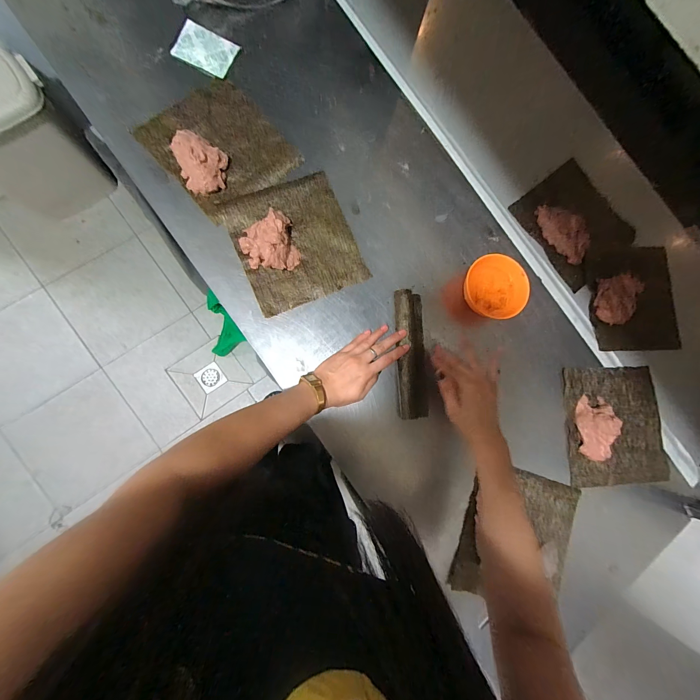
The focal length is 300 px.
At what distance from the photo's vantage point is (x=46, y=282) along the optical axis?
1.146 metres

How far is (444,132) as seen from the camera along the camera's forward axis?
0.549 m

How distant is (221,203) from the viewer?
1.552 ft

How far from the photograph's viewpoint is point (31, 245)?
1.136 metres

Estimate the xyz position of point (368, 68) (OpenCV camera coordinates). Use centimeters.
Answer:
(3.4, -50.8, 53.8)

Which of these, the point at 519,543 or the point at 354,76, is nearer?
the point at 519,543

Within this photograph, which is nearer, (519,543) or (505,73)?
(519,543)

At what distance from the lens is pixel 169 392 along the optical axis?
3.902ft

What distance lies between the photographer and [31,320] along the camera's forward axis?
1.106 metres

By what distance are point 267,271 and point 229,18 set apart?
0.444m

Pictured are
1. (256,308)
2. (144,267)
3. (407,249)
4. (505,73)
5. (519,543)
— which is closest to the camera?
(519,543)

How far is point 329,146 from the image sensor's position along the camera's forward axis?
511mm

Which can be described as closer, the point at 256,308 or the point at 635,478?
the point at 256,308

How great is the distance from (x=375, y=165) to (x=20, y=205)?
1.382 meters

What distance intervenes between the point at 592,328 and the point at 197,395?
127.2 cm

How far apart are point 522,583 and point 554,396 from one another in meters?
0.313

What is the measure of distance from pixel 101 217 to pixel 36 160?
0.224 m

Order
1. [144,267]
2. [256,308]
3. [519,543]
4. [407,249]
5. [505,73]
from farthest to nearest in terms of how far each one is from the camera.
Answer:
[144,267]
[505,73]
[407,249]
[256,308]
[519,543]

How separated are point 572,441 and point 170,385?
129.5 cm

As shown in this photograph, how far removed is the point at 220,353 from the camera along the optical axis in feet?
4.044

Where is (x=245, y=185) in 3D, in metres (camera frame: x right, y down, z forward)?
(-0.169, -0.266, 0.481)

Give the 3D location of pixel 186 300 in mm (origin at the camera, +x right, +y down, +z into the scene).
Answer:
(-678, -203, 1237)

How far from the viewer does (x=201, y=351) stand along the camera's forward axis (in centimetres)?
122.3
